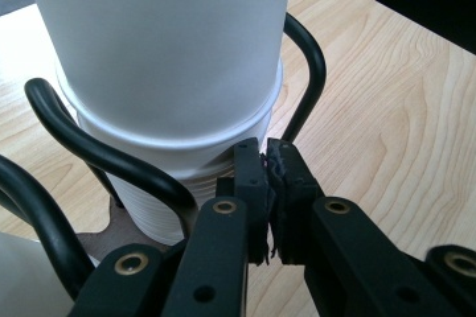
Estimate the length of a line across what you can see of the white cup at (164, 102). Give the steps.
Real size ≈ 5.7 cm
Edges: (70, 102), (274, 102)
Apparent size = 274 - 70 = 204 px
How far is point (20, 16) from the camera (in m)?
0.28
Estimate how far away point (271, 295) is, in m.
0.18
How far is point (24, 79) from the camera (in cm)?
24.2
